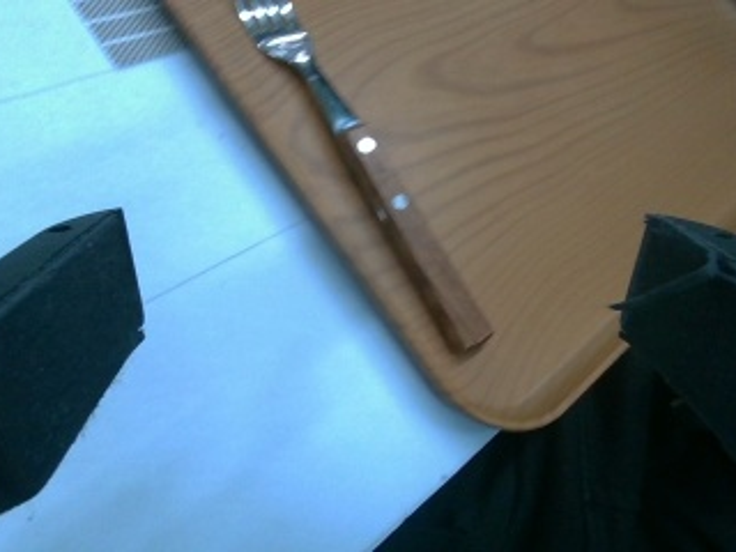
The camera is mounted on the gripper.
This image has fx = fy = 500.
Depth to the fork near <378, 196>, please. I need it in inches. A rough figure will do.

8

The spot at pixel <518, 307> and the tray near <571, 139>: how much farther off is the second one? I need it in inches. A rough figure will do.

2

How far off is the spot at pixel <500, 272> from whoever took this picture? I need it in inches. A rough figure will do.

8

